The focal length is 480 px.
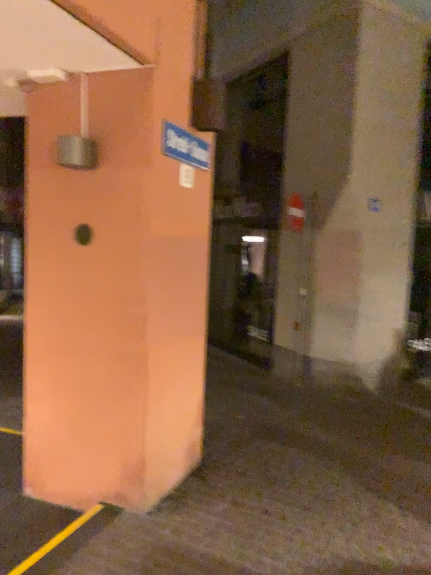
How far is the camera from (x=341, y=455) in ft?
14.1

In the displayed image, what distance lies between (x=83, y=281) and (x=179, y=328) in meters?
0.72

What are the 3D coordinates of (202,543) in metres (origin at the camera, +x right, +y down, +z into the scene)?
(-0.07, 1.52, 2.78)

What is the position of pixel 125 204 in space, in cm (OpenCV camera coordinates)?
(-55, -47, 297)

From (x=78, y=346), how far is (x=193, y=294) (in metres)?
0.87

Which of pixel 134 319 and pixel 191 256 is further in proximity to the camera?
pixel 191 256

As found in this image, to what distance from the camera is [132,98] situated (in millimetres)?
2916

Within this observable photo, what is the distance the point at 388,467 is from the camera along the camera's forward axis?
4164 millimetres

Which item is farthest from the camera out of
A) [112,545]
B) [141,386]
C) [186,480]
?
[186,480]

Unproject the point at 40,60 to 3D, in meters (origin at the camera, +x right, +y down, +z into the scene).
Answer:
(-1.02, -1.29, 2.81)

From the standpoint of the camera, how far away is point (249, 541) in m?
2.86

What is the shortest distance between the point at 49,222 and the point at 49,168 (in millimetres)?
361

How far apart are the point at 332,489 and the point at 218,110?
294 centimetres

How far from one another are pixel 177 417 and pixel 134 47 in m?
2.36

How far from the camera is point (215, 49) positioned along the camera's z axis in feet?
11.2

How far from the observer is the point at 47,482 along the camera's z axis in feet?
10.9

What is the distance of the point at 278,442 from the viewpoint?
4.48 m

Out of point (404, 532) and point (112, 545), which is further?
point (404, 532)

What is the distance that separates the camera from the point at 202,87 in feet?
10.6

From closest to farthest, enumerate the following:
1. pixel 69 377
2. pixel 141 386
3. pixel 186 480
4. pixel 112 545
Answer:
pixel 112 545 → pixel 141 386 → pixel 69 377 → pixel 186 480

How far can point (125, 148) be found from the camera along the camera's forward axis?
9.68ft

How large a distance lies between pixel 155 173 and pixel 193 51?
0.85 m
